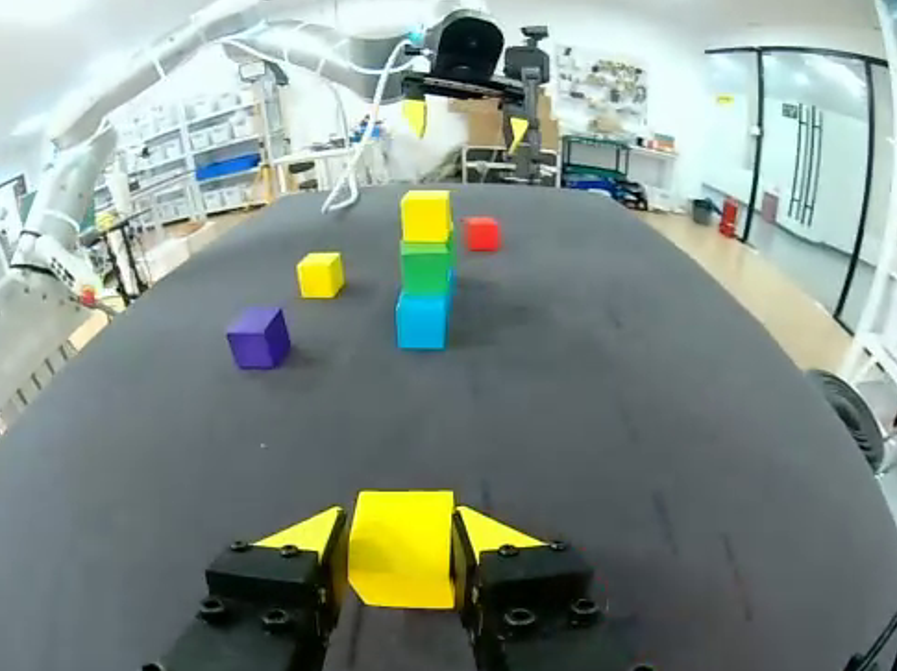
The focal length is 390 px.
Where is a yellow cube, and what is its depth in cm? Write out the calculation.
Position in the image: (320, 268)
Endpoints: (297, 278), (343, 273)
Span in the image = sqrt((343 - 297)^2 + (278 - 273)^2) = 46 px
Real span ≈ 4.0 cm
Depth = focal length * real span / span in the image = 390 * 4.0 / 46 = 33.9 cm
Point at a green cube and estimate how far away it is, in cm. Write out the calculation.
Position in the image: (428, 263)
Endpoints: (402, 268), (452, 268)
Span in the image = 452 - 402 = 50 px
Real span ≈ 3.1 cm
Depth = focal length * real span / span in the image = 390 * 3.1 / 50 = 24.2 cm
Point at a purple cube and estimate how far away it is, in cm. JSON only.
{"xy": [259, 339], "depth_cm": 23.0}
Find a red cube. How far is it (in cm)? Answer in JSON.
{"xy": [481, 231], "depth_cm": 38.8}
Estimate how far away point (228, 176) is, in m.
3.929
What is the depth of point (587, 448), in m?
0.178
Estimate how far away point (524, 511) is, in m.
0.154
